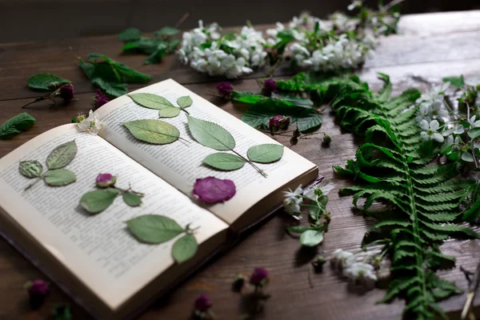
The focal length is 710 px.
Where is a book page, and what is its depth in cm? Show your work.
Pixel: (194, 153)
Edges: (98, 110), (285, 183)
Span in the image = sqrt((285 - 98)^2 + (183 - 110)^2) = 201 px
Physical span: about 19.5 cm
Depth = focal length * physical span / span in the image = 710 * 19.5 / 201 = 68.9 cm
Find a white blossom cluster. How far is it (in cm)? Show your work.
Pixel: (222, 50)
Edges: (178, 50), (266, 53)
Span in the image = sqrt((266 - 178)^2 + (53 - 50)^2) = 88 px
Physical span: about 10.7 cm
Depth = focal length * physical span / span in the image = 710 * 10.7 / 88 = 86.3 cm
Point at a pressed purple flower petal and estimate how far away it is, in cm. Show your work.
Pixel: (214, 190)
Edges: (194, 190), (236, 190)
Span in the image = 236 - 194 = 42 px
Physical span: about 3.9 cm
Depth = focal length * physical span / span in the image = 710 * 3.9 / 42 = 65.9 cm
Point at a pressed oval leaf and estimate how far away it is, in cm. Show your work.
Pixel: (154, 228)
Edges: (127, 226), (183, 230)
Span in the image = sqrt((183 - 127)^2 + (230 - 226)^2) = 56 px
Physical span: about 4.8 cm
Depth = focal length * physical span / span in the image = 710 * 4.8 / 56 = 60.9 cm
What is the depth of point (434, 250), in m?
0.637
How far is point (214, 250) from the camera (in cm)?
62.6
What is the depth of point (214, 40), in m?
0.903
